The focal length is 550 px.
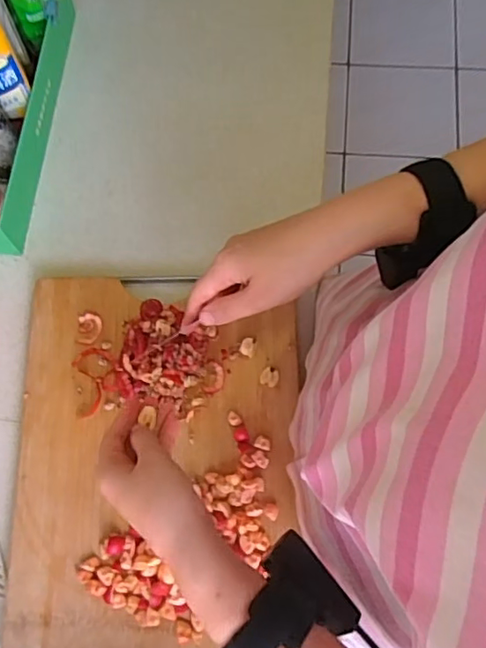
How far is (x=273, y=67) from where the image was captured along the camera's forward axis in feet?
2.320

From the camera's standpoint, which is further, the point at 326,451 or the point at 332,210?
the point at 332,210

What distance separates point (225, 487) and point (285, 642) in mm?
194

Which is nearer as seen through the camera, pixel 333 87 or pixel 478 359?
pixel 478 359

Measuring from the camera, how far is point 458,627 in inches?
8.05

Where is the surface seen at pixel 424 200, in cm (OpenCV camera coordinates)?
(11.5, -7.9, 36.8)

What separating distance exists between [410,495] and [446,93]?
5.357ft

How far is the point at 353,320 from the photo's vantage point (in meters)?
0.420

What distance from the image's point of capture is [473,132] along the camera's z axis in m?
1.584

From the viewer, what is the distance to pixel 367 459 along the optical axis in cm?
27.8

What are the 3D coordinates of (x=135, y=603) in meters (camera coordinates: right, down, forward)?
(-0.096, 0.247, 0.480)

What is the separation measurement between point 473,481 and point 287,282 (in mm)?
198

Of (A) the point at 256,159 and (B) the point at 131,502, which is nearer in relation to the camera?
(B) the point at 131,502

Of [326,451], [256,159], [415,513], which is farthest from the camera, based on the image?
[256,159]

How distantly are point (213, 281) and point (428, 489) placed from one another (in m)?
0.228

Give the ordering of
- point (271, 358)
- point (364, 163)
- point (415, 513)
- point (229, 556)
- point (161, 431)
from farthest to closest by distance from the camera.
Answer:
point (364, 163) > point (271, 358) > point (161, 431) > point (229, 556) > point (415, 513)

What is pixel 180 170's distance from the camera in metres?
0.649

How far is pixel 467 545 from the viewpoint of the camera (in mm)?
212

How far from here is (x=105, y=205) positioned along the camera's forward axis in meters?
0.631

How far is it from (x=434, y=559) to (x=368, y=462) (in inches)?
2.44

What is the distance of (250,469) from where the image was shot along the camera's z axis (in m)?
0.517

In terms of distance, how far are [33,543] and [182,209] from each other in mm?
382

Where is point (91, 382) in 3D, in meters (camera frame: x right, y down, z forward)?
(-0.153, 0.058, 0.541)
